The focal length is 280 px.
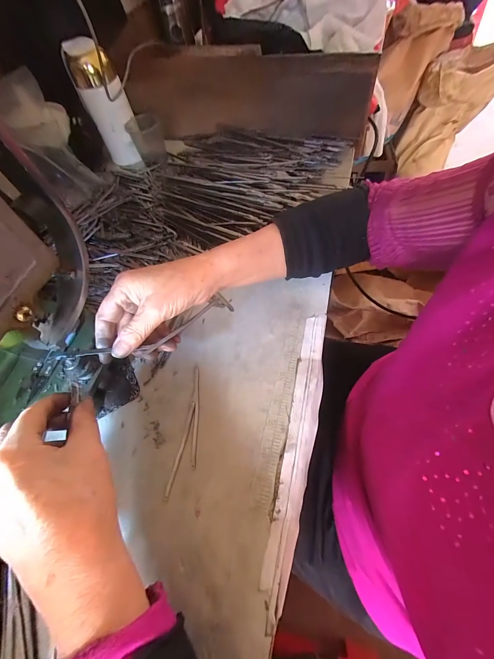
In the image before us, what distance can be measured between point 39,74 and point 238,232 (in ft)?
1.587

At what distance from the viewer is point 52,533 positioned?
0.152 metres

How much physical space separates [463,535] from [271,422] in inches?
5.97

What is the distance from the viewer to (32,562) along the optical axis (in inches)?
5.91

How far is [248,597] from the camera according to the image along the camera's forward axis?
20.9 centimetres

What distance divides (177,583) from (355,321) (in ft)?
1.631

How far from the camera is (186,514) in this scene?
9.45 inches

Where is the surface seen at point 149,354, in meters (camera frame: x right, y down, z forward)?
(-0.093, 0.024, 0.265)

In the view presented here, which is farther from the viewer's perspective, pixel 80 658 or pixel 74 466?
pixel 74 466

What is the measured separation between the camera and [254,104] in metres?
0.535

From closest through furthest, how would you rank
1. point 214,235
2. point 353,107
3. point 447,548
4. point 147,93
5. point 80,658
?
point 80,658 < point 447,548 < point 214,235 < point 353,107 < point 147,93

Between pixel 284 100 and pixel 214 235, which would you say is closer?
pixel 214 235

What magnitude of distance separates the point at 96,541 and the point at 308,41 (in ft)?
2.500

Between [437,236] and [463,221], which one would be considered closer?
[463,221]

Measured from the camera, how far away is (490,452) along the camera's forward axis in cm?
16.9

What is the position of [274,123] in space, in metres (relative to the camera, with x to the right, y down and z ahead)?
(0.056, -0.414, 0.561)

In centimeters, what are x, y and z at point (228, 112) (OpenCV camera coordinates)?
(-3.8, -44.0, 56.6)

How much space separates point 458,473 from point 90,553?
225 mm

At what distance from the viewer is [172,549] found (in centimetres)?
22.8

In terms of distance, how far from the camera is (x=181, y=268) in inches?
9.95

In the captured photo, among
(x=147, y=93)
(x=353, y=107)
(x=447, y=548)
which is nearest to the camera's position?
(x=447, y=548)

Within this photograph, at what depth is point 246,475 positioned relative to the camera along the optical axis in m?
0.251

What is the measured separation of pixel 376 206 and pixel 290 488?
11.33 inches
